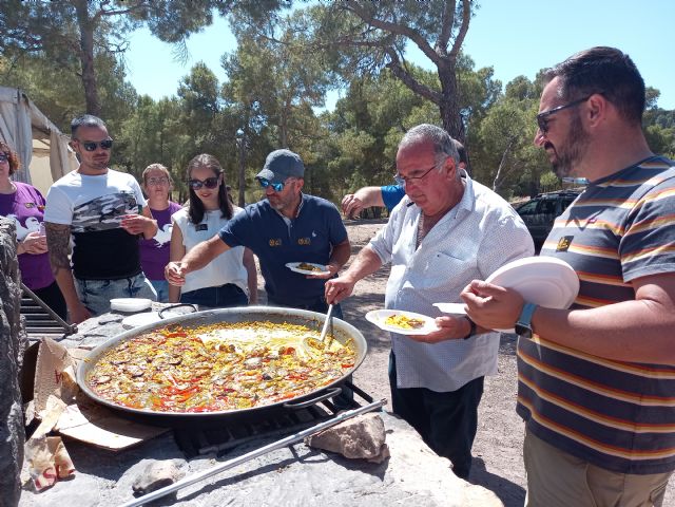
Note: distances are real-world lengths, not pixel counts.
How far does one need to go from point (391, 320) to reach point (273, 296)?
1.34 m

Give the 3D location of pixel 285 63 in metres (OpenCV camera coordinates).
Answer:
(-1.32, -4.78, 11.88)

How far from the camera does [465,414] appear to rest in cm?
229

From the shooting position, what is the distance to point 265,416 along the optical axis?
1.57 meters

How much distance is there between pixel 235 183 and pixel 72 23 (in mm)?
17662

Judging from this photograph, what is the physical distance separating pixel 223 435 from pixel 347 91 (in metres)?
11.7

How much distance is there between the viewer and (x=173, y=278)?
2.75m

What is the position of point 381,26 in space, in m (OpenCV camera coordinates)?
(0.77, -3.96, 8.24)

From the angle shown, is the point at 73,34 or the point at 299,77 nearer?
the point at 73,34

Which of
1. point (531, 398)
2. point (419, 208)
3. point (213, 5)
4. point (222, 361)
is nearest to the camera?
point (531, 398)

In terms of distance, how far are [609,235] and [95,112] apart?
9586 mm

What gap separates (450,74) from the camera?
8.52 meters

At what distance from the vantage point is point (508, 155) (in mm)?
19688

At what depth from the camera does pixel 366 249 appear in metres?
2.84

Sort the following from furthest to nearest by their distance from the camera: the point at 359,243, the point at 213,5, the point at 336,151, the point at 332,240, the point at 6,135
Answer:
1. the point at 336,151
2. the point at 359,243
3. the point at 213,5
4. the point at 6,135
5. the point at 332,240

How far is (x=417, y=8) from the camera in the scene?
27.7 ft

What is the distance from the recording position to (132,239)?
3473 millimetres

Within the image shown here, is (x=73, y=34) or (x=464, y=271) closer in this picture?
(x=464, y=271)

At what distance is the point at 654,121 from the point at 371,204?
154ft

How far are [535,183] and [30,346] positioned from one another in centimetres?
3096

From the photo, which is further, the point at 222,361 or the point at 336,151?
the point at 336,151

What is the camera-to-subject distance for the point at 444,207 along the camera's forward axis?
2297mm

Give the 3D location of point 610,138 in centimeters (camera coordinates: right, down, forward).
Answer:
(85, -36, 147)
